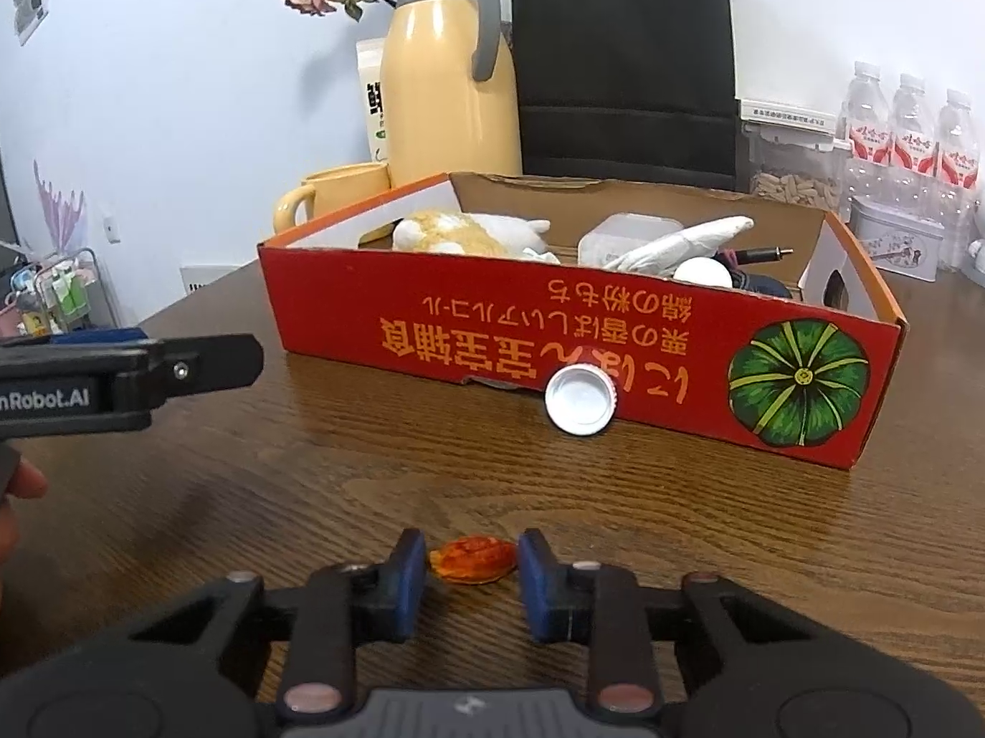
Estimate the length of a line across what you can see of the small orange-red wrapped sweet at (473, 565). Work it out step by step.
True size ≈ 1.6 cm
Edges: (473, 535), (473, 585)
Size in the image = 585 - 535 = 50 px
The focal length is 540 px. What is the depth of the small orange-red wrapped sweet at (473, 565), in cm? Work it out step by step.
Distance from the camera = focal length · true size / size in the image = 540 · 1.6 / 50 = 17.3 cm
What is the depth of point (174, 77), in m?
0.866
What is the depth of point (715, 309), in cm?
18.2
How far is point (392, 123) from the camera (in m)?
0.476
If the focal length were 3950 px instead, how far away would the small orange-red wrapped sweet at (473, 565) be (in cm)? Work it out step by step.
Distance from the camera = focal length · true size / size in the image = 3950 · 1.6 / 50 = 126.4 cm
